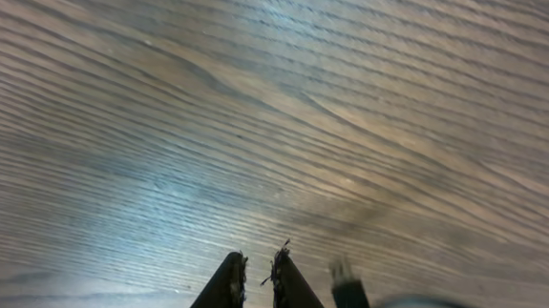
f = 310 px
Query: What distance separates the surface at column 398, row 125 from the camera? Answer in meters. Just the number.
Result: 0.20
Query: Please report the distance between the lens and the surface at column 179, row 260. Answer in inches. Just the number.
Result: 8
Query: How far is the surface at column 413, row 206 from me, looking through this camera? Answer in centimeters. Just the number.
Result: 23
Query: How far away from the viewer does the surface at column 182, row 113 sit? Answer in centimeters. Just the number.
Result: 17
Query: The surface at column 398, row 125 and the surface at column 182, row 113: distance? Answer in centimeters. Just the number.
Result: 13
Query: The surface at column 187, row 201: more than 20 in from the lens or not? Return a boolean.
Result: False
